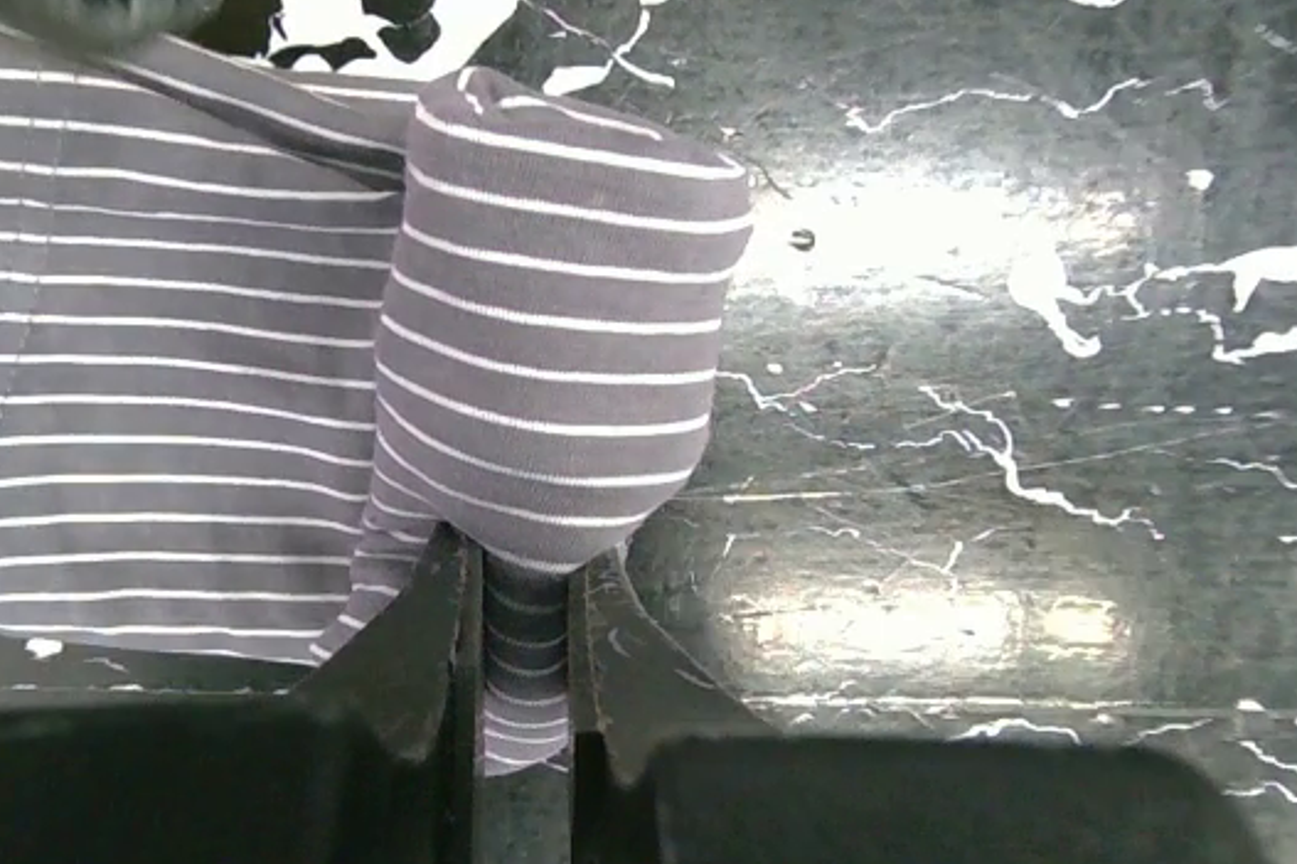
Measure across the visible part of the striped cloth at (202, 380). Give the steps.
Real size: about 9.5 cm
Edges: (142, 647), (273, 73)
Apparent size = sqrt((273 - 142)^2 + (647 - 73)^2) = 589 px
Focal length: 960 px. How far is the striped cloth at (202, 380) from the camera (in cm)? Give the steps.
Distance from the camera = focal length * real size / apparent size = 960 * 9.5 / 589 = 15.5 cm
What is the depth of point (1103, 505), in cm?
16.6
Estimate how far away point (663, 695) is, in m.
0.084
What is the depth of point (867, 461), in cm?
16.6
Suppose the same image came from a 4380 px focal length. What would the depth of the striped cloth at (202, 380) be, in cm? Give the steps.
Distance from the camera = focal length * real size / apparent size = 4380 * 9.5 / 589 = 70.6 cm
